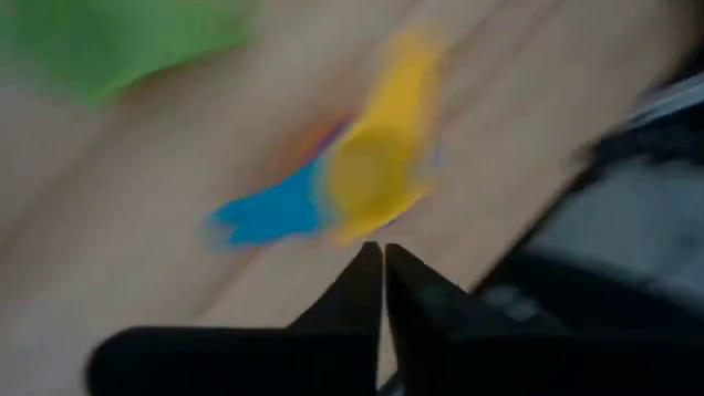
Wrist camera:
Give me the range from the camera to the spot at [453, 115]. Approx. 31.0 cm.
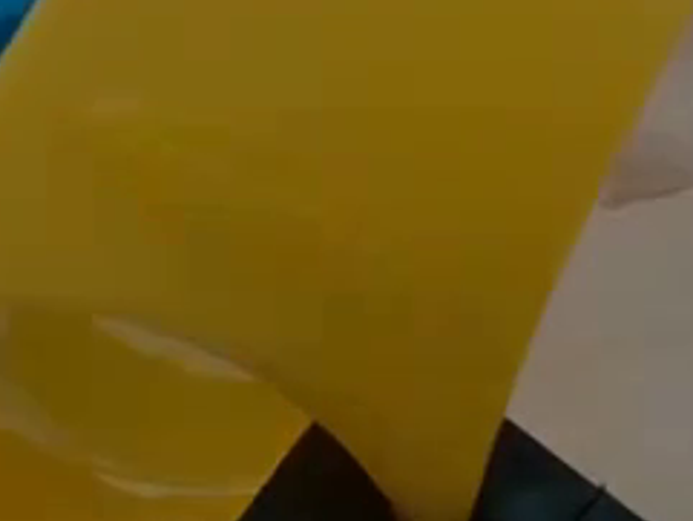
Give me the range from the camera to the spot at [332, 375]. Approx. 9.0 cm.
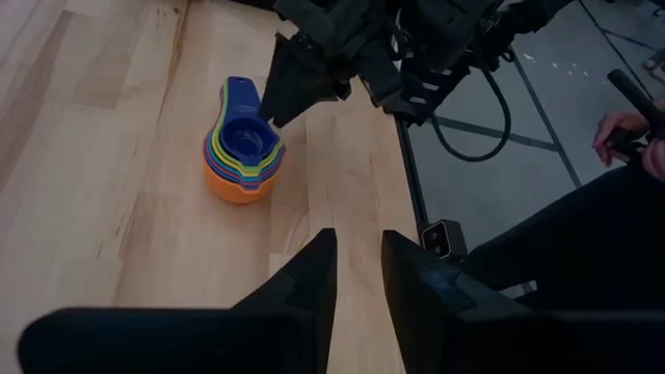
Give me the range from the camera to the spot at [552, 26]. Approx. 326.2 cm.
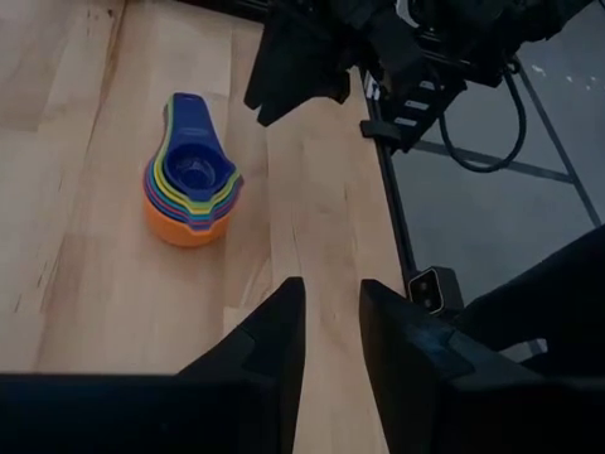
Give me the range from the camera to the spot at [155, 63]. Approx. 48.9 cm.
